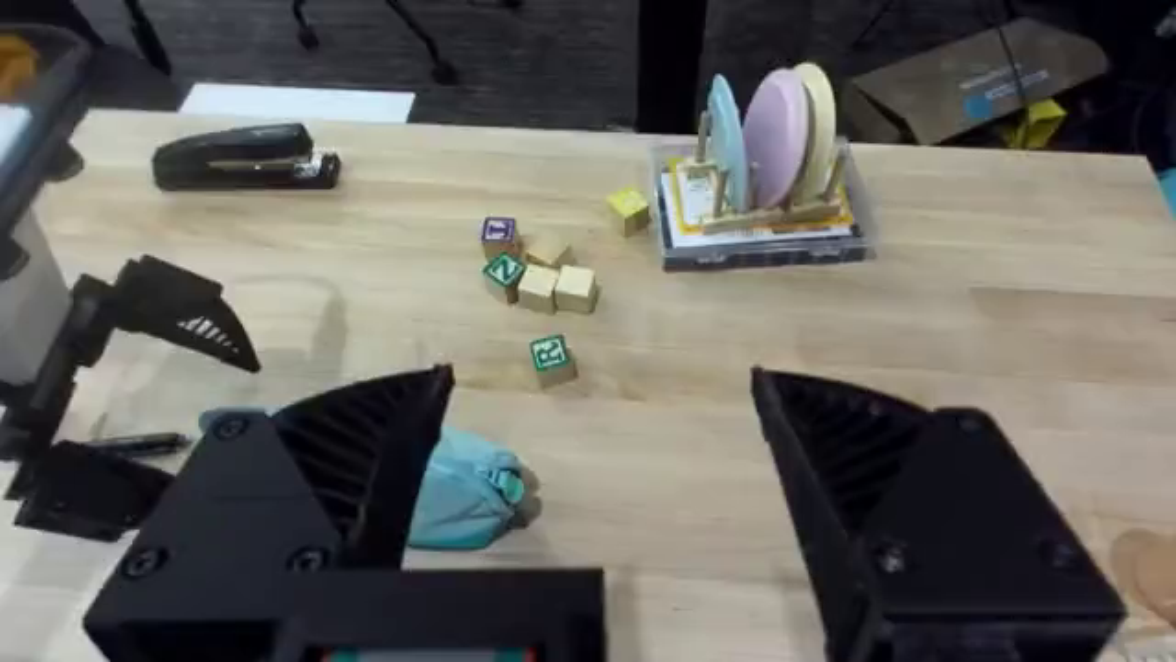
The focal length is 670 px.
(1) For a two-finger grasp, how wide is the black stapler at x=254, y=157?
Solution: 6.3 cm
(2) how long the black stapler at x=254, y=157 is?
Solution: 17.8 cm
